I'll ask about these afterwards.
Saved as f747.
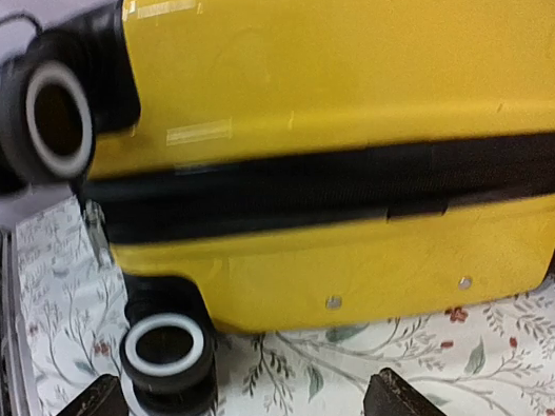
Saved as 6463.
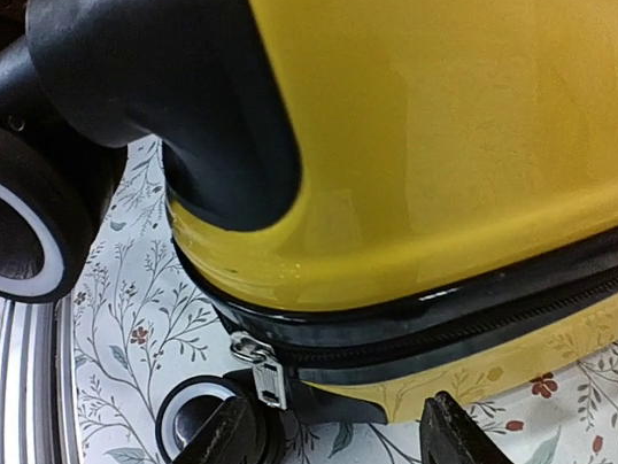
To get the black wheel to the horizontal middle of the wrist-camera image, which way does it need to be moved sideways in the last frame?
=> right
